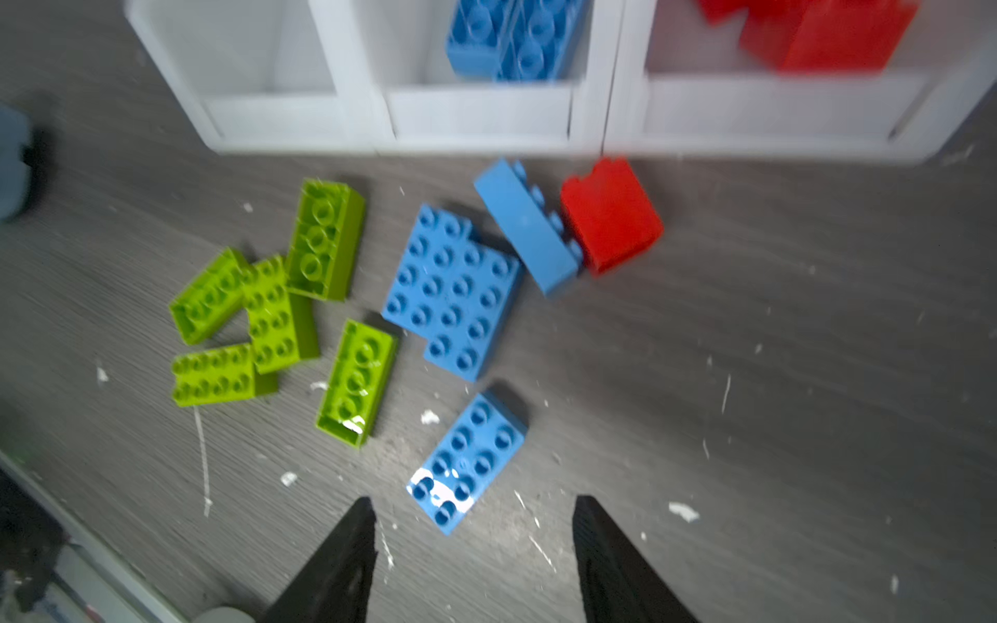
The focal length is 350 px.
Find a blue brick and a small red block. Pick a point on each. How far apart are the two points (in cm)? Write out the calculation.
Blue brick: at (486, 435), depth ≈ 17.6 cm
Small red block: at (610, 215), depth ≈ 15.7 cm
Offset across the image ≈ 11.4 cm
Depth offset = 17.6 − 15.7 = 1.9 cm
Straight-line distance = √(offset across the image² + depth offset²) = √(11.4² + 1.9²) = 11.6 cm
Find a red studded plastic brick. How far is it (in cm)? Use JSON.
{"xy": [825, 35], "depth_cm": 12.1}
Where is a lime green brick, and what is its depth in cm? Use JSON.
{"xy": [365, 357], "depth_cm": 20.9}
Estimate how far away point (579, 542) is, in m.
0.090
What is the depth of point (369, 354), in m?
0.209
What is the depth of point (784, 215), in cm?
16.7
